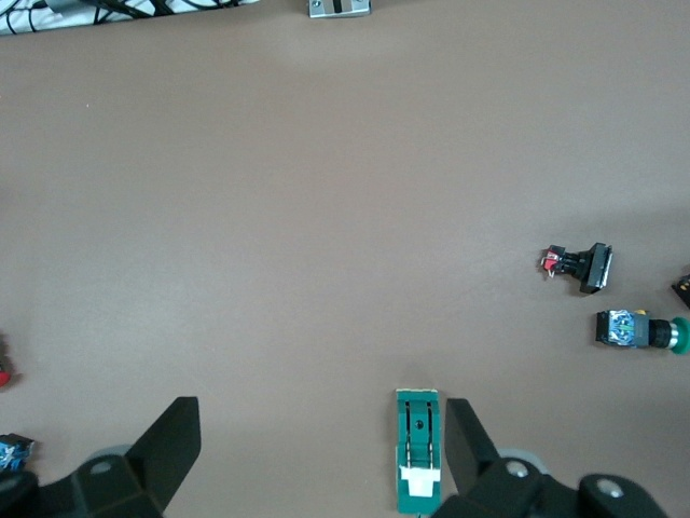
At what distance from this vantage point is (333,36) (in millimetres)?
557

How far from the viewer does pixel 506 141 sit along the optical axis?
0.51 metres

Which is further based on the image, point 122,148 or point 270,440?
point 122,148

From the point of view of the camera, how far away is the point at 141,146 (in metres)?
0.55

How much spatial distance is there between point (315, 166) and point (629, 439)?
0.47 m

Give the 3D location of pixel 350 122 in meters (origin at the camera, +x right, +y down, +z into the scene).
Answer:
(0.003, -0.180, 0.532)

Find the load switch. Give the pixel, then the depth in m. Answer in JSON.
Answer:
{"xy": [419, 451], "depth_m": 0.417}

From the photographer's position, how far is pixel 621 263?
46.9 centimetres

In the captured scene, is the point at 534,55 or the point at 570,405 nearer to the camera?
the point at 570,405

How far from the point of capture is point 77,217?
543 mm

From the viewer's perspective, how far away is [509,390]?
456 millimetres

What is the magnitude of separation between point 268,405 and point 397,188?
29.7 centimetres

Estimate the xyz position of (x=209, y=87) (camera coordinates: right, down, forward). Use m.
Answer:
(-0.187, -0.237, 0.560)

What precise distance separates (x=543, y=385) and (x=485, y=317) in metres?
0.09

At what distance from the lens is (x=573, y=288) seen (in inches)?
18.47

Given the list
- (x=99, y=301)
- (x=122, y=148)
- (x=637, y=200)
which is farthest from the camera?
(x=122, y=148)

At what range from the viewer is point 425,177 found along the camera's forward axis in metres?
0.51

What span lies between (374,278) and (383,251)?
0.03 metres
